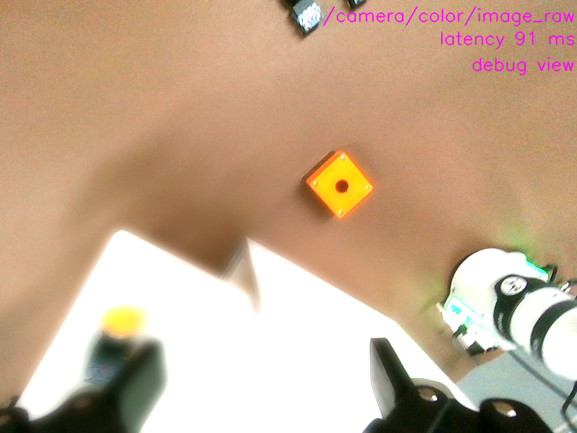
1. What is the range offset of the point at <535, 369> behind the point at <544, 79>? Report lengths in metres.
0.181
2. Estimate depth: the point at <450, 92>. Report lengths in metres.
0.598
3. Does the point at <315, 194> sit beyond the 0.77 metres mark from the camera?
No.
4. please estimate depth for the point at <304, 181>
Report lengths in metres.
0.599
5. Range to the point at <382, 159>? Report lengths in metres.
0.611
